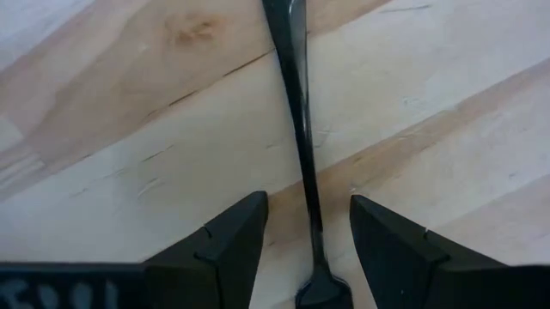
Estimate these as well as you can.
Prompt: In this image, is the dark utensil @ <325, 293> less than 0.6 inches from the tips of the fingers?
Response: no

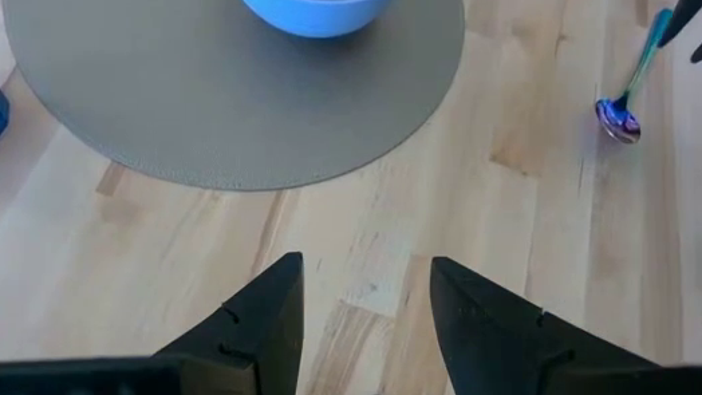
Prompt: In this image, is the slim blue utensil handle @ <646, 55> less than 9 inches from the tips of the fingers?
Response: no

